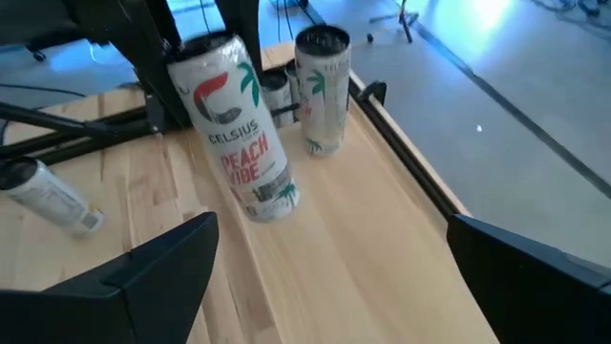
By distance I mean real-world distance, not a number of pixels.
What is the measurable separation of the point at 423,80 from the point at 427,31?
603mm

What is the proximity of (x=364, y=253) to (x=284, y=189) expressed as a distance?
5.11 inches

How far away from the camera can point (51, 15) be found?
0.504 ft

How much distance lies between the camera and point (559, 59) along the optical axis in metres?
2.085

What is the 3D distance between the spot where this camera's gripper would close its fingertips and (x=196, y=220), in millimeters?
49

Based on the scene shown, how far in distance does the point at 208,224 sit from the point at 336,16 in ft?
8.899

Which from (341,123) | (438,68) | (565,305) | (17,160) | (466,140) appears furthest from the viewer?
(438,68)

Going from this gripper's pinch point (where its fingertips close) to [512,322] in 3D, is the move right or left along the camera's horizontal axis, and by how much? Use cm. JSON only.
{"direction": "right", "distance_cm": 4.1}

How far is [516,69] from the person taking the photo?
6.700 feet

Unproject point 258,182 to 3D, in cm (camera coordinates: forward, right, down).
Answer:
(25.0, -4.3, 0.8)

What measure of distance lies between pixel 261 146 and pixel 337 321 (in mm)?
188

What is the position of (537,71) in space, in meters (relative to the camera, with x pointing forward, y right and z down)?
(2.028, 1.494, -0.665)

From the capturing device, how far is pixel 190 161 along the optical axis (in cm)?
60.7

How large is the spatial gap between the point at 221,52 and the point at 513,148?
6.099 feet

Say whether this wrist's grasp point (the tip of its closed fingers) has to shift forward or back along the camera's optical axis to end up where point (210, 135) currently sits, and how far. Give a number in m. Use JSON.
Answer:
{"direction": "forward", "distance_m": 0.113}

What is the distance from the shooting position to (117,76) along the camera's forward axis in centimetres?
207.9

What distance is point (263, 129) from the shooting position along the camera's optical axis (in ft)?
0.768

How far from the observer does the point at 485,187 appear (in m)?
1.520

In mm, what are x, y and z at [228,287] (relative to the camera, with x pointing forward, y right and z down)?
(467, -126, 174)

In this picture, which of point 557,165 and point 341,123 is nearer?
point 341,123

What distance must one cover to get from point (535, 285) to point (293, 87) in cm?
48.1

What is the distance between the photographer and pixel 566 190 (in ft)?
4.910

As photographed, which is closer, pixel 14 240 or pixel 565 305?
pixel 565 305

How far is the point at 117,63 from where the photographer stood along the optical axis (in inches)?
85.39

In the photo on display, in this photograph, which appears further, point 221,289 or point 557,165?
point 557,165

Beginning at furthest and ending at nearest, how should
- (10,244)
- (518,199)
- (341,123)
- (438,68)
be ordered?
(438,68) → (518,199) → (10,244) → (341,123)

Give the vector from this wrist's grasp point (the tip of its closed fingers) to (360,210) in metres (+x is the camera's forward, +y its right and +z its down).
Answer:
(0.260, 0.047, 0.028)
